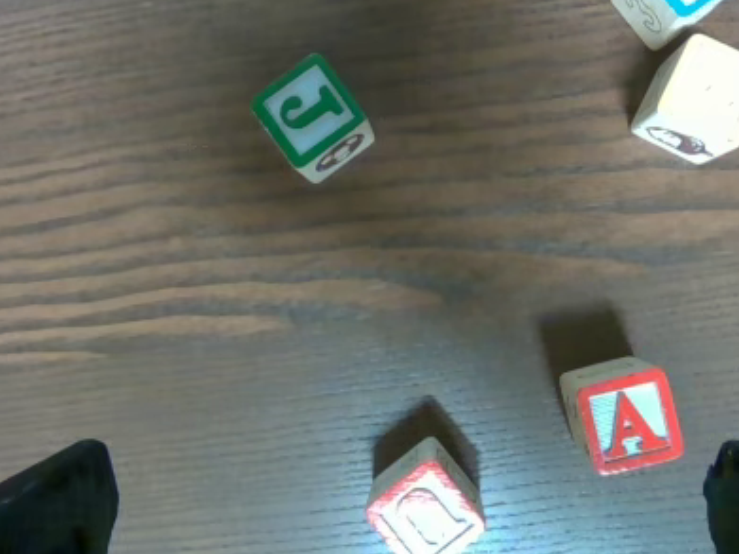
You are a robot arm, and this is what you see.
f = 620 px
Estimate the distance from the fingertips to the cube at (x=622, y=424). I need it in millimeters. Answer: 129
